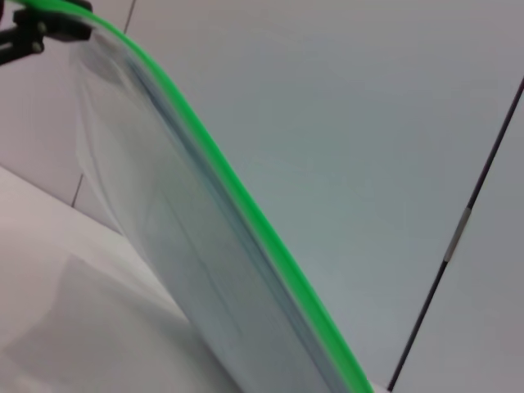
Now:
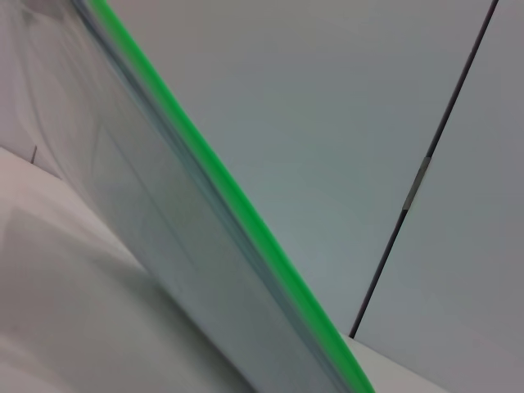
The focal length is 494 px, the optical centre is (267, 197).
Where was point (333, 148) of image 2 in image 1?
[370, 198]
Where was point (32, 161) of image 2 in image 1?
[73, 205]
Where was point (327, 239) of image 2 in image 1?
[364, 289]
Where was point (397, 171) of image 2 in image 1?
[436, 222]
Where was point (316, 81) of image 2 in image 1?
[353, 132]
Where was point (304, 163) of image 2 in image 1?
[341, 212]
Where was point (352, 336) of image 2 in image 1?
[390, 390]
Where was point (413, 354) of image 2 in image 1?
out of view
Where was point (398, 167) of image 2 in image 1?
[437, 218]
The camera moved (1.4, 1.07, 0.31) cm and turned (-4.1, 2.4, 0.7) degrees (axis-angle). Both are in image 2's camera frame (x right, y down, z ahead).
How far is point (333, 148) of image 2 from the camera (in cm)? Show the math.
Same point in image 1: (370, 198)
Lens distortion: small
With the camera's turn undone = (370, 198) rotated by (4.1, -2.4, -0.7) degrees = (349, 162)
Shift in x = 349 − 333 = 16 px
Pixels from centre = 349 − 267 = 82 px
Depth = (focal length × move right − pixels from centre × move ahead) / shift = (494 × 1.4 − 82 × 0.31) / 16 = (691.6 − 25.42) / 16 = 666.18 / 16 = 41.6 cm
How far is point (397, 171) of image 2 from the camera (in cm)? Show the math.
Same point in image 1: (436, 222)
Lens distortion: small
With the camera's turn undone = (436, 222) rotated by (4.1, -2.4, -0.7) degrees = (413, 185)
Shift in x = 413 − 397 = 16 px
Pixels from centre = 413 − 267 = 146 px
Depth = (focal length × move right − pixels from centre × move ahead) / shift = (494 × 1.4 − 146 × 0.31) / 16 = (691.6 − 45.26) / 16 = 646.34 / 16 = 40.4 cm
